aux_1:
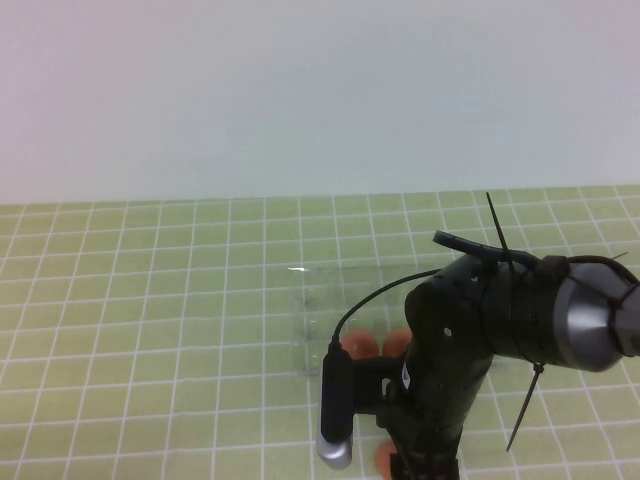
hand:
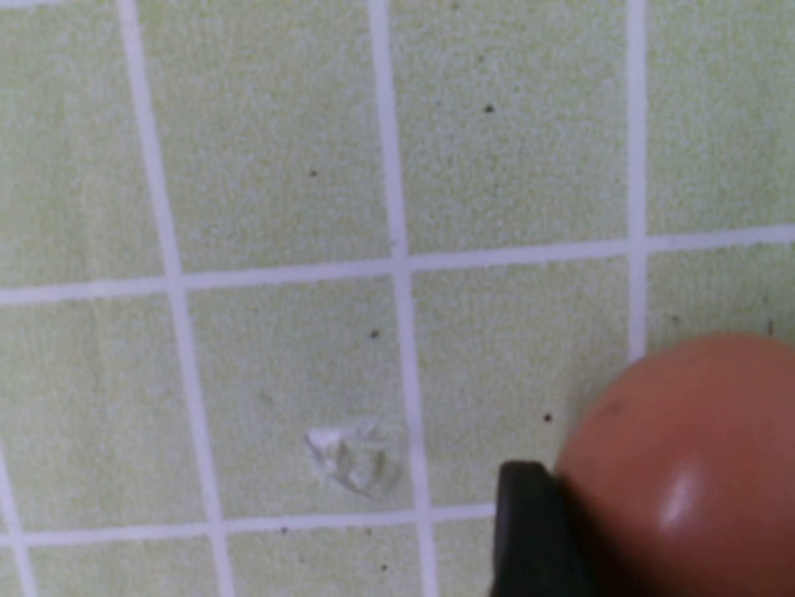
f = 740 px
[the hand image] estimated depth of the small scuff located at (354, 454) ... 6in
